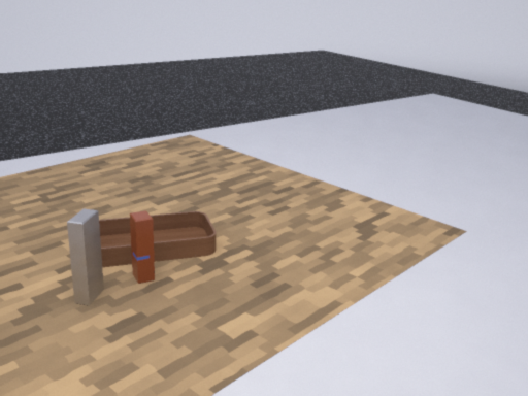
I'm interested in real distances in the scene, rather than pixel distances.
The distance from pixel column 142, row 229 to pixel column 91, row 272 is 0.05 meters.
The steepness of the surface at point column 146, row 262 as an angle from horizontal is 90 degrees.
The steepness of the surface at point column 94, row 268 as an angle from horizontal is 90 degrees.
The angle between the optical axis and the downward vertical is 68 degrees.
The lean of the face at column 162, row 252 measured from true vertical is 0 degrees.
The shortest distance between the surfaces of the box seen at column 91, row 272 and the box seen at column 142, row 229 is 0.03 meters.
